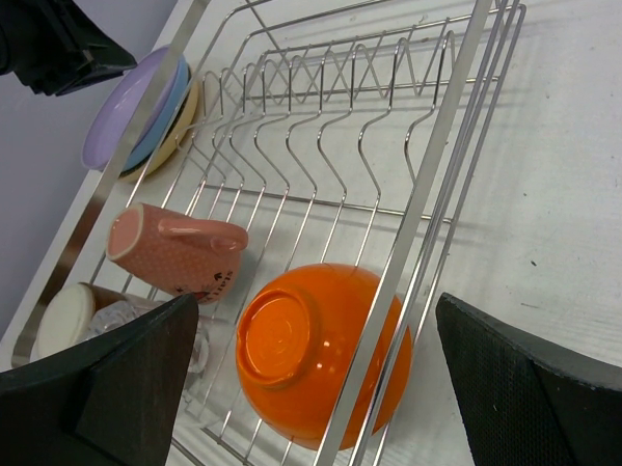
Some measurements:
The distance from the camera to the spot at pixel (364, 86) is 14.9 in.
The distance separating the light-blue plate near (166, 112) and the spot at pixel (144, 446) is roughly 18.8 in.
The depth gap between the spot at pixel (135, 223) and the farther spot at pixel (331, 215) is 2.0 in.
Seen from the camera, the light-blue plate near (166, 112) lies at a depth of 20.2 in.
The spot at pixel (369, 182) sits 13.1 in from the camera.
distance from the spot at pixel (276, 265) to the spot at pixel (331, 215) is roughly 2.6 in
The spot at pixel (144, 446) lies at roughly 4.1 in from the camera.
